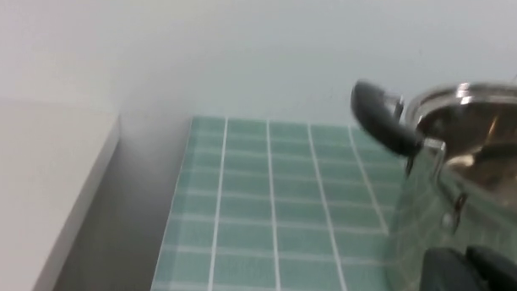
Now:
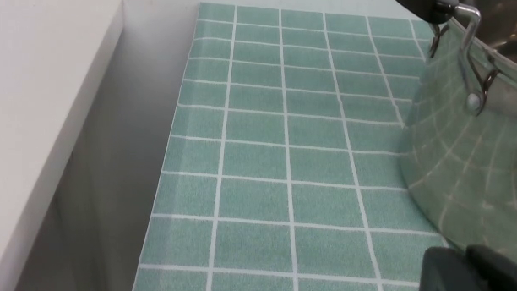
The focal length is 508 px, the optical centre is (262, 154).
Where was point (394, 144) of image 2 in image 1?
[380, 252]
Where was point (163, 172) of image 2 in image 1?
[155, 284]
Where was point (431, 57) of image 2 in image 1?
[408, 174]
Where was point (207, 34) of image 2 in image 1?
[199, 147]
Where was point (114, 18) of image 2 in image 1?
[112, 131]
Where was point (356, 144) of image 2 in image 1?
[344, 253]
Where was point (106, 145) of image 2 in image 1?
[96, 252]
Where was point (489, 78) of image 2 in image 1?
[460, 199]
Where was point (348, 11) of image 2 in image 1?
[331, 123]
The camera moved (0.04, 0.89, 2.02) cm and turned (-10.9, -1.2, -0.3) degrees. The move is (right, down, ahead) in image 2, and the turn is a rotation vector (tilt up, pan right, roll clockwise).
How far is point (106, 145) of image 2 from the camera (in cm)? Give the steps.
Same point in image 1: (96, 252)
Lens distortion: small
With the camera's turn undone = (96, 252) rotated by (10.9, 1.2, 0.3) degrees = (110, 153)
Parallax in y = 153 - 145 = 8 px, too small to triangulate
Depth by eye ≈ 66.9 cm
